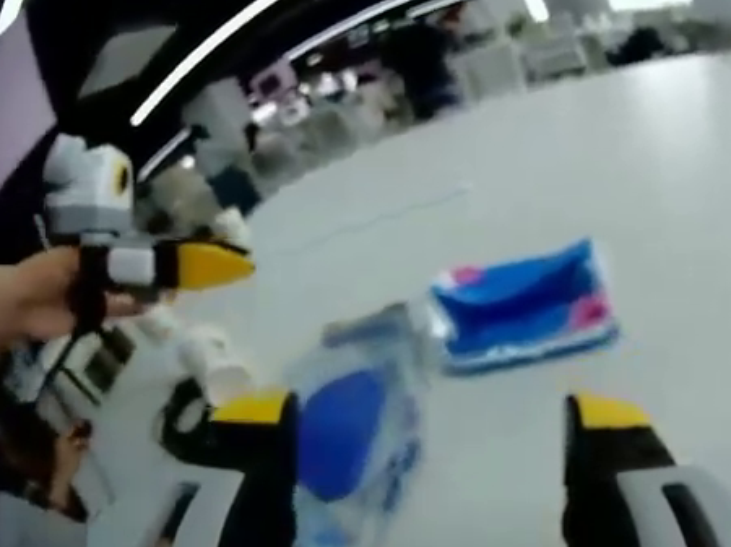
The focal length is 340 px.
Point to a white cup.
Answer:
[215, 361]

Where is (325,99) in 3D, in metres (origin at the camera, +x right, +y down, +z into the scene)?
(-0.486, -1.838, 3.369)

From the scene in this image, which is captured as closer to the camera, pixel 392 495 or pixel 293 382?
pixel 392 495

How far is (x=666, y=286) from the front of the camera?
18.5 cm

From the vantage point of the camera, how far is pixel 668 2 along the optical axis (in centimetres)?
136.2

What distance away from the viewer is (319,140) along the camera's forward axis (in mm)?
2609

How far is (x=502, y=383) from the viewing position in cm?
21.4

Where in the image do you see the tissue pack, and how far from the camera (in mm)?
(527, 307), 236 mm

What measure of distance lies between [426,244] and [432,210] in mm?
91

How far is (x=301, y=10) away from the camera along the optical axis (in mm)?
4057

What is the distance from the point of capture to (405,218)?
49.9cm

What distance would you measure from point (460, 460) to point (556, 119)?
24.92 inches

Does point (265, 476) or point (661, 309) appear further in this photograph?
point (661, 309)

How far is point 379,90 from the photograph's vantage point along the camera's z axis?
2579 millimetres

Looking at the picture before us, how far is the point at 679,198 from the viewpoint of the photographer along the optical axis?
23.4cm

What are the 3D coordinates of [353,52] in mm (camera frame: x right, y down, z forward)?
(-200, -2124, 2872)

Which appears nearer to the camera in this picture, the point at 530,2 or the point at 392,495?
the point at 392,495

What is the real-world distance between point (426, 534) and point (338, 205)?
0.624m

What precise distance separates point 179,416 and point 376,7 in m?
5.640

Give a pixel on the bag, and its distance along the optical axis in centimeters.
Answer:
[350,443], 22.2 centimeters
